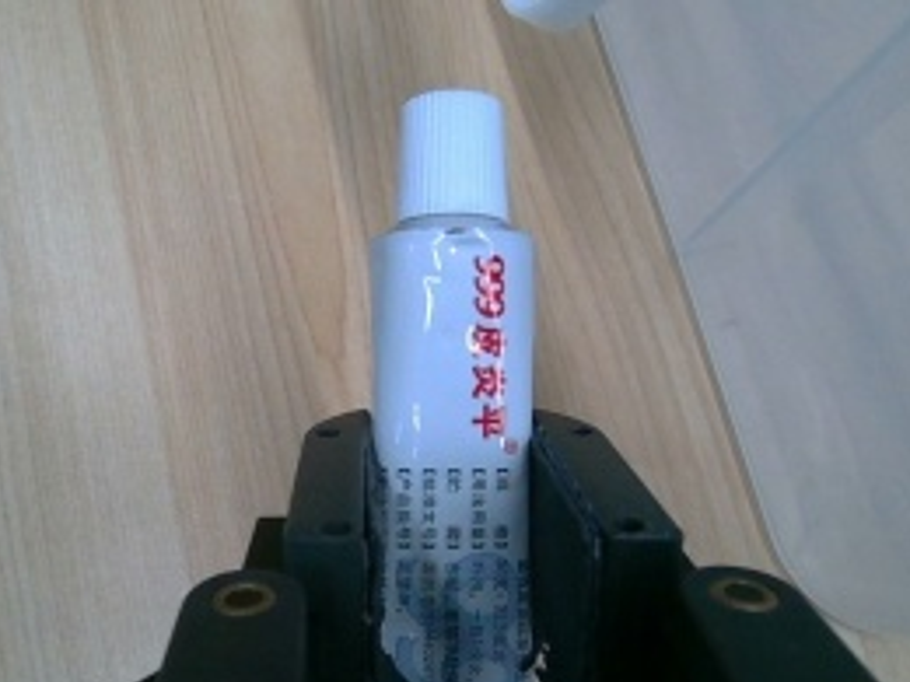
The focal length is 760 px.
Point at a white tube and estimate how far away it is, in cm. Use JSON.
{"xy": [449, 403], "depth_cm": 8.9}
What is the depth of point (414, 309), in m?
0.090
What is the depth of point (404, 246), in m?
0.090
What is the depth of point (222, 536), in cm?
15.7
